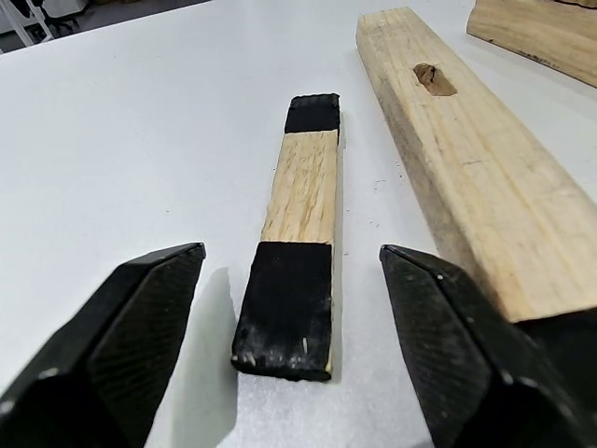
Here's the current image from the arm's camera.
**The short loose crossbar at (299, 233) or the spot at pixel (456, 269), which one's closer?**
The spot at pixel (456, 269).

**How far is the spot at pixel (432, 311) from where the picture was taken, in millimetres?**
About 67 millimetres.

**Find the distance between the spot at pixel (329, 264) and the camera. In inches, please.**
About 3.5 inches.

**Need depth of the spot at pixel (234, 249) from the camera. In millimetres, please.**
About 109 millimetres.

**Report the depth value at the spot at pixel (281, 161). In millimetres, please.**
About 124 millimetres.

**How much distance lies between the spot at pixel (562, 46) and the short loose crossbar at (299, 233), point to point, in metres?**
About 0.190 metres.

